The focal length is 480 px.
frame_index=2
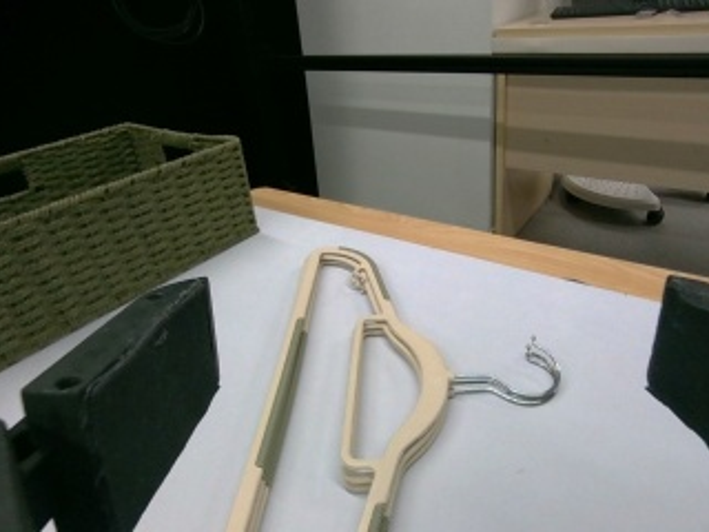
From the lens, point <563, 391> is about 0.332 meters away.
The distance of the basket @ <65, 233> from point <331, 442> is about 0.310 meters.
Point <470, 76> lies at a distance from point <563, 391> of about 1.319 meters.
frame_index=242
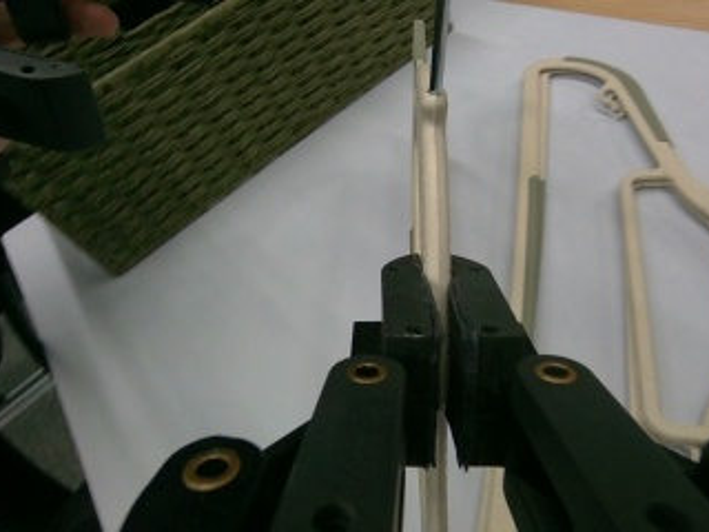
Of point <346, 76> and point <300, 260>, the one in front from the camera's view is point <300, 260>.
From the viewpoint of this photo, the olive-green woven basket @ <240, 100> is 0.369 meters away.
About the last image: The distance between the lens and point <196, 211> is 0.389 meters.
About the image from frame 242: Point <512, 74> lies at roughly 0.377 meters from the camera.
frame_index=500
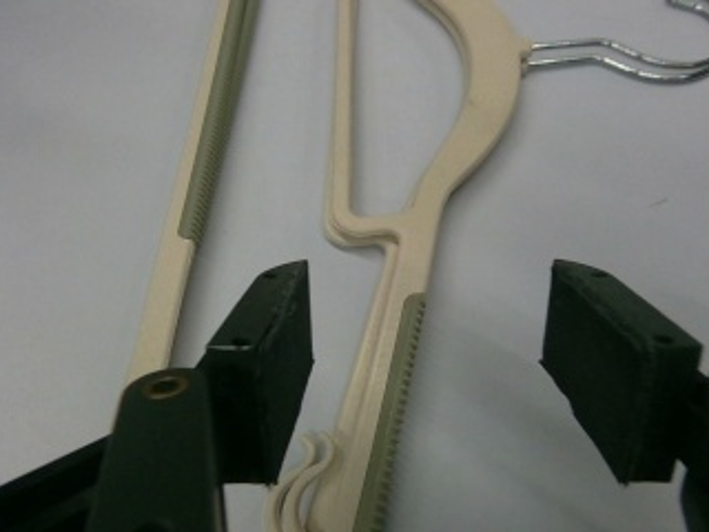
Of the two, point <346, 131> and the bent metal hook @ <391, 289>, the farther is point <346, 131>.
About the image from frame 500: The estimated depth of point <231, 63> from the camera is 0.211 meters.
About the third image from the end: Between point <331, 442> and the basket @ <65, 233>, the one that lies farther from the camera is the basket @ <65, 233>.
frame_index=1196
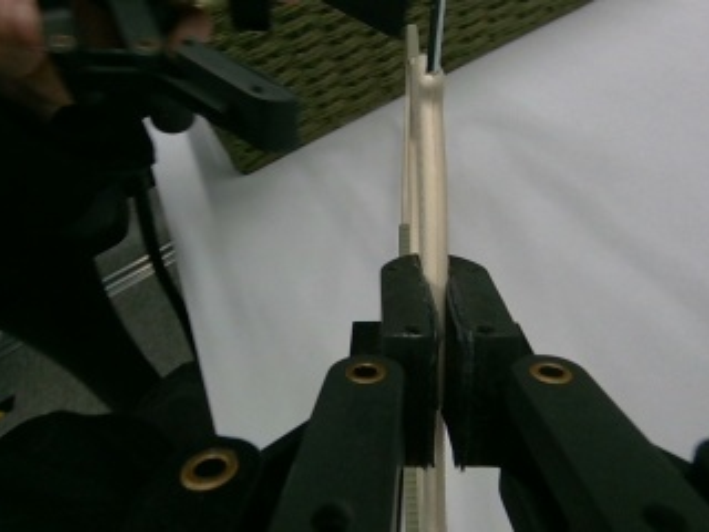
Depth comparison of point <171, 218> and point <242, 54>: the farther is point <171, 218>.
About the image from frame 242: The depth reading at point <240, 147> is 0.385 meters.
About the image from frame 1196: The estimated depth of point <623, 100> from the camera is 0.306 meters.
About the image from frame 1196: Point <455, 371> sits 0.081 meters from the camera.
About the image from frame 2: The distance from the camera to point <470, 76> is 1.449 meters.
